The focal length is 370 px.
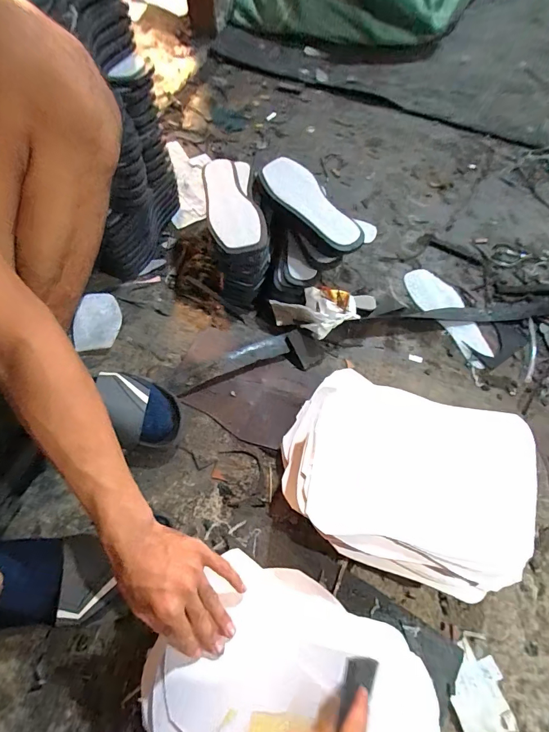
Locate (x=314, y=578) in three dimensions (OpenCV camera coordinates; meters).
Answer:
(0.052, 0.274, 0.480)

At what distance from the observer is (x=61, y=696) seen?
1.403 ft

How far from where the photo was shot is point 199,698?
38.2 cm

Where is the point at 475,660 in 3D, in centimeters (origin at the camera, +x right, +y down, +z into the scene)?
(24.9, 36.4, 46.1)

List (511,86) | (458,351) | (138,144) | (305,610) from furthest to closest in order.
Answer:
(511,86) > (458,351) > (138,144) > (305,610)

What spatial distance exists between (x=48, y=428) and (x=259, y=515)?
29.8cm

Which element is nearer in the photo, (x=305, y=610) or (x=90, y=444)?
(x=90, y=444)

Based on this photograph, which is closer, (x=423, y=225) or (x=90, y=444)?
(x=90, y=444)

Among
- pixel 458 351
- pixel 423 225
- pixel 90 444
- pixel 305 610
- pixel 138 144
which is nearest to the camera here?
pixel 90 444

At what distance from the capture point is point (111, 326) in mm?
644

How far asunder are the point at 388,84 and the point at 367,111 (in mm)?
90

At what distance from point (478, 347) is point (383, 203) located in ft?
1.309

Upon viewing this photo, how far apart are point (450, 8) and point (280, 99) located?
50.6 centimetres

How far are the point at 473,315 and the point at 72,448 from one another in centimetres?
73.1

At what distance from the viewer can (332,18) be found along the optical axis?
1.099m

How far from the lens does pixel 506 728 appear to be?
42.2cm

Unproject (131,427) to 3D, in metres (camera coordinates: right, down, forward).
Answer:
(-0.205, 0.088, 0.535)

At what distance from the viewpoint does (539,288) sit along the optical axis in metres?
0.759

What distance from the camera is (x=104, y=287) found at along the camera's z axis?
2.408ft

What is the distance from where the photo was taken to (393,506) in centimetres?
45.5

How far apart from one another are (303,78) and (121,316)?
94.2cm

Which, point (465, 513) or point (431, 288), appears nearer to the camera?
point (465, 513)

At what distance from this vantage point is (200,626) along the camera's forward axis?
1.264 feet
